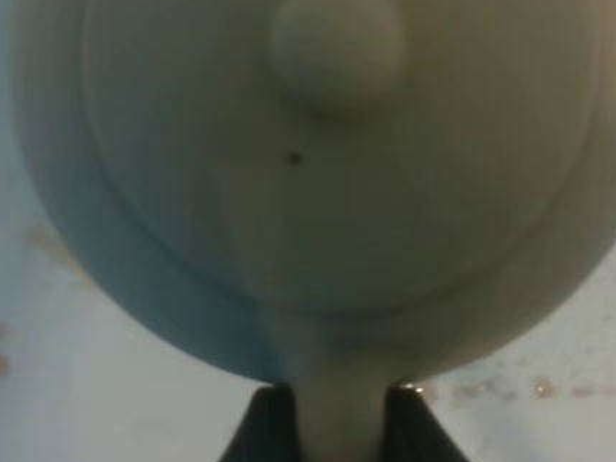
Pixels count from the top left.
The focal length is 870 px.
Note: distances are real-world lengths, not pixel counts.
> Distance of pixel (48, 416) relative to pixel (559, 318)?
~4.8 inches
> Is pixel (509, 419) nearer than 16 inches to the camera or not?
yes
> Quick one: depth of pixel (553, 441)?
~8.3 inches
